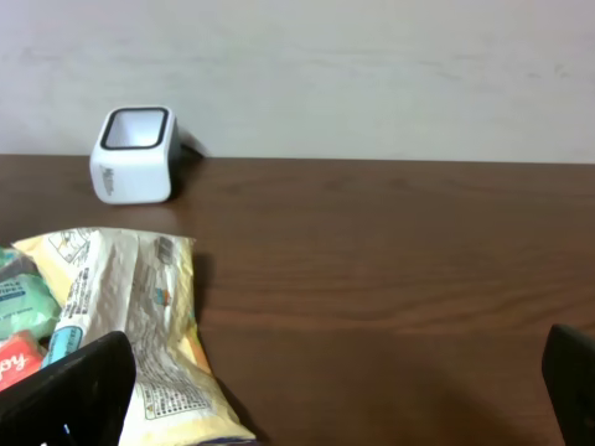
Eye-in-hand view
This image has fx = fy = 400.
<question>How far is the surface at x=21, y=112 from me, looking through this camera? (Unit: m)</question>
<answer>0.620m.</answer>
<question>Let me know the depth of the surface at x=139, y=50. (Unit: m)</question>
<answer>0.557m.</answer>
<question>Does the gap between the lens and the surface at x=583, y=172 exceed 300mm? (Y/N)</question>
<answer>Y.</answer>
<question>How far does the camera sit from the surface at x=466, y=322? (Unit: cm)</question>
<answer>32.4cm.</answer>
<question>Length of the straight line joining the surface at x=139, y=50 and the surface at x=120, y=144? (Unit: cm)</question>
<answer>14.8cm.</answer>
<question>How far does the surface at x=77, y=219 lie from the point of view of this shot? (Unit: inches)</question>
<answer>19.0in.</answer>
